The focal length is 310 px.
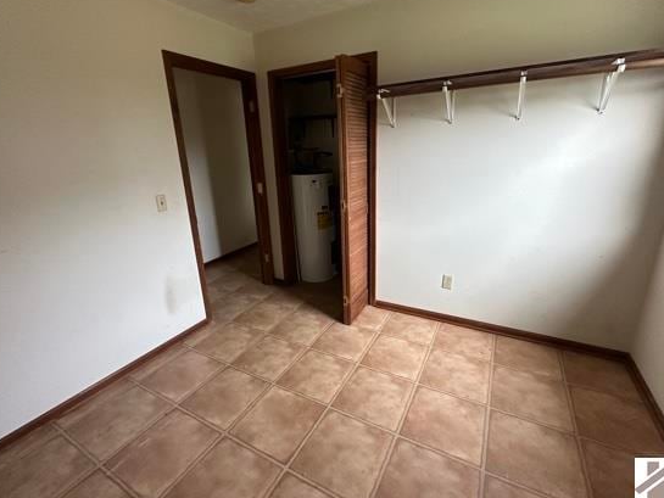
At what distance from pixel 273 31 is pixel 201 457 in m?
2.85

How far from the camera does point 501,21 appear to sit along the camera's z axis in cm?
168

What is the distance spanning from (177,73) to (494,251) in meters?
3.45

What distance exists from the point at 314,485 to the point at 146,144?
6.72ft

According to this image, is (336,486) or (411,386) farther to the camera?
(411,386)

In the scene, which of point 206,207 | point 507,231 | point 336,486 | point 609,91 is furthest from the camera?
point 206,207

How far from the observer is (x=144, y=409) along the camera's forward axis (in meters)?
1.72

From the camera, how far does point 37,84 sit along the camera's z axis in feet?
4.67

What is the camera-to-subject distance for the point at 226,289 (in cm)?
312

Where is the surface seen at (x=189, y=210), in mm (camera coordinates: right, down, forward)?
(-1038, -292, 2237)

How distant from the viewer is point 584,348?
6.52 ft

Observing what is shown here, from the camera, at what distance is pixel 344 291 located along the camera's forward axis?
2311 mm

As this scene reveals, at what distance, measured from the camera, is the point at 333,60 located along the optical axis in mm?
2196

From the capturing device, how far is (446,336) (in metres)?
2.22

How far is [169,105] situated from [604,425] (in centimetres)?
300

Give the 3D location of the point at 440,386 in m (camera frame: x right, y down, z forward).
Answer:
(0.62, 0.77, 1.78)

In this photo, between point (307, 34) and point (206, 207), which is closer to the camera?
point (307, 34)

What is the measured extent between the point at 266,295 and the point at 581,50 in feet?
9.22

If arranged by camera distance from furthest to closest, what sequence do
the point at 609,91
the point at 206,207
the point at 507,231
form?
the point at 206,207, the point at 507,231, the point at 609,91

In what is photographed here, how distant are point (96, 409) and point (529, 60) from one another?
308 centimetres

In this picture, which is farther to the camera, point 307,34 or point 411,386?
point 307,34

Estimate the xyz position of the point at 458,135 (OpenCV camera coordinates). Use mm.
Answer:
(816, -735, 1945)

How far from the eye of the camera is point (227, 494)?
1.28 m
